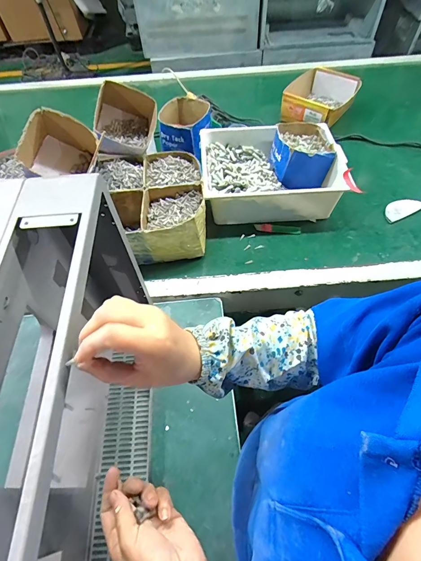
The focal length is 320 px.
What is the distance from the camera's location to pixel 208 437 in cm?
56.5

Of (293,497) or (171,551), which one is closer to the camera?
(293,497)

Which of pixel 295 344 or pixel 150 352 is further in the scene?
pixel 295 344

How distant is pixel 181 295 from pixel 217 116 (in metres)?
0.63

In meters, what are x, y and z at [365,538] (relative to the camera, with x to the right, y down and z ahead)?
(0.089, 0.148, 0.182)

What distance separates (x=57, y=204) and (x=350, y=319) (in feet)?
1.13

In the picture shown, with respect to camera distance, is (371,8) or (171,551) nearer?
(171,551)

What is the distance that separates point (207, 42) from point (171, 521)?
5.105ft

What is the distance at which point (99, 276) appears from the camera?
57.4cm

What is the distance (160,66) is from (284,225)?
109.4cm

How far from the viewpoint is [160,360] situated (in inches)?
10.34

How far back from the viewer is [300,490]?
0.786ft

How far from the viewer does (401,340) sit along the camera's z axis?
255mm

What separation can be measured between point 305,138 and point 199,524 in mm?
895

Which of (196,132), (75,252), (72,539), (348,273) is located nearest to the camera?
(75,252)

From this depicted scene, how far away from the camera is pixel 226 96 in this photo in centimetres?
128.2

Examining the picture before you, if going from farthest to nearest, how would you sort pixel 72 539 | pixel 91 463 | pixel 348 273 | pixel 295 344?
pixel 348 273
pixel 91 463
pixel 72 539
pixel 295 344

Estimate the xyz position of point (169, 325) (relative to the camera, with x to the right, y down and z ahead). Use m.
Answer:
(-0.037, 0.040, 0.281)

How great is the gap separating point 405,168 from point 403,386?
915 mm

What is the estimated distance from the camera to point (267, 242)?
0.79 meters

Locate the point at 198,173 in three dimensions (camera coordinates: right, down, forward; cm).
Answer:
(-2.9, -25.9, 76.1)

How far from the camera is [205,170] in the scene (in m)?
0.80

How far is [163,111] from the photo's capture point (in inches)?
38.00
